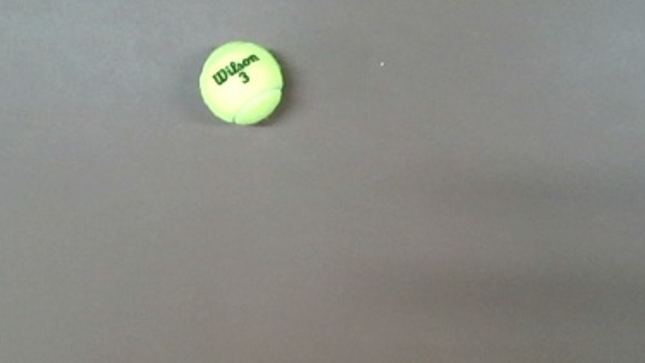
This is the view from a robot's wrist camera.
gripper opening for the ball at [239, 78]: 3 inches
